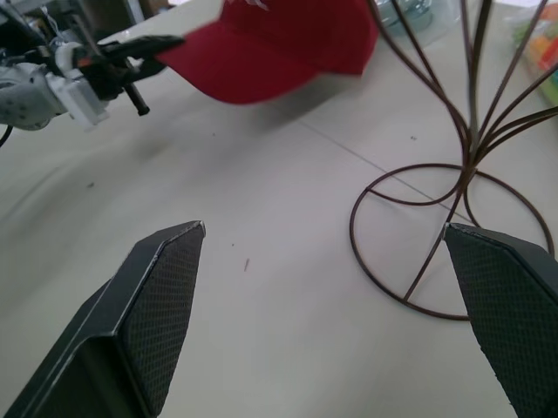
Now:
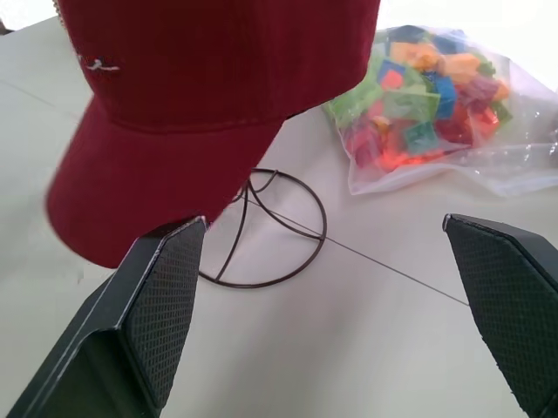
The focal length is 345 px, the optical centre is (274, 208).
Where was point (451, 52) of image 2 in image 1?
out of view
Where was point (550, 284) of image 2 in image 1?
on the gripper
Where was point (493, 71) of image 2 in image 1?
out of view
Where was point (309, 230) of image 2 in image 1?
hidden
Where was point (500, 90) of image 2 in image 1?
out of view
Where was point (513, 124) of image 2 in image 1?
out of view
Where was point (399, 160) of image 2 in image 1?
out of view
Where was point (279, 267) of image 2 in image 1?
hidden
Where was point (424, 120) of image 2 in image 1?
out of view
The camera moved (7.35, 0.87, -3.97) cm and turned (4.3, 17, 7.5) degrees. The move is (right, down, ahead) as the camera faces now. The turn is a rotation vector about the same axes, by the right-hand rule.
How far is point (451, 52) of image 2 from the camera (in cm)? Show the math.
Same point in image 1: out of view, so can't triangulate
Estimated depth ≈ 46.5 cm
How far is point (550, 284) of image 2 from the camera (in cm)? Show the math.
Same point in image 1: it moves with the camera, so can't triangulate
Estimated depth ≈ 6.2 cm
